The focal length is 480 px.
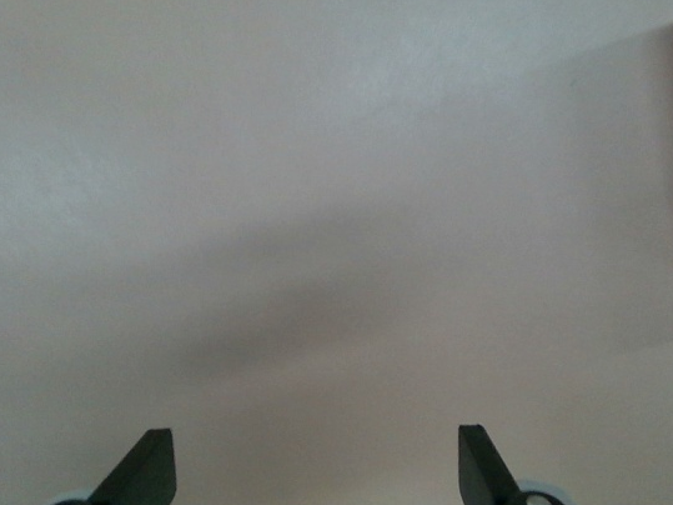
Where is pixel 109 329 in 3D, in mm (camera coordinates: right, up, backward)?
(-270, -92, -579)

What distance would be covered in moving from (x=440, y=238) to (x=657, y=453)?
0.38m

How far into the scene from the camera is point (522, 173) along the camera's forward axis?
506mm

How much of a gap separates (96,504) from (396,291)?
44.9 centimetres

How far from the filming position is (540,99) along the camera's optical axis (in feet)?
1.60

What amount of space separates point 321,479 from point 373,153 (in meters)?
0.41

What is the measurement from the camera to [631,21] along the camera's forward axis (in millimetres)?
466

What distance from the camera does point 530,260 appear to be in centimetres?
52.6

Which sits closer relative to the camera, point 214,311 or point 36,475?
point 214,311

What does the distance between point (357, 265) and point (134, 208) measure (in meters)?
0.26

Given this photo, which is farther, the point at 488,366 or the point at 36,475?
the point at 36,475

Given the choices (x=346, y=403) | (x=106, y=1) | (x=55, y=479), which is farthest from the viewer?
(x=55, y=479)

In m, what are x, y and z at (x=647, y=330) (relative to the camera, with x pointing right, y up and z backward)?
(0.355, -0.089, -0.536)

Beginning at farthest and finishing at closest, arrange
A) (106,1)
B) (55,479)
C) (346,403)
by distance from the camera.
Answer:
(55,479), (346,403), (106,1)

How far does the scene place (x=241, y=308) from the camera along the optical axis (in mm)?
562

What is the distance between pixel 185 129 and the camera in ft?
1.70

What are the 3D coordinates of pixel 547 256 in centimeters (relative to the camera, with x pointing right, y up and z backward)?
(23.2, -0.5, -52.4)

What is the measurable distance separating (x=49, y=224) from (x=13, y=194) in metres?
0.05

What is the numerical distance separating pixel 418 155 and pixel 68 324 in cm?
45.4

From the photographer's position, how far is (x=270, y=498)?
62.0 centimetres

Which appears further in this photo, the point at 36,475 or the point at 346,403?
the point at 36,475

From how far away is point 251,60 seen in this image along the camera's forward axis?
0.50 metres

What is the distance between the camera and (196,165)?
52.8 centimetres
